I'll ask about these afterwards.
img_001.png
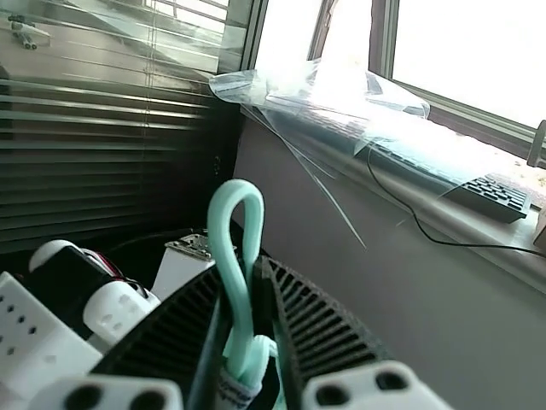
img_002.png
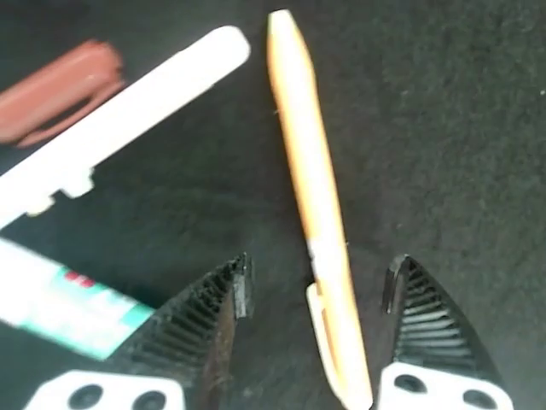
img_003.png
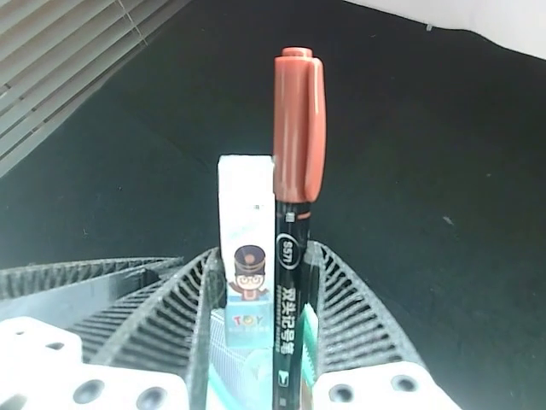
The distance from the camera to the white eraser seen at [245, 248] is 0.126 m.
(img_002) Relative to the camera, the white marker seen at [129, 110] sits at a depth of 0.140 m.
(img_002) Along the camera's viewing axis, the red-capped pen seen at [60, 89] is 0.137 m out.
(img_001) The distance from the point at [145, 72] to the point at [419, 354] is 0.558 m.
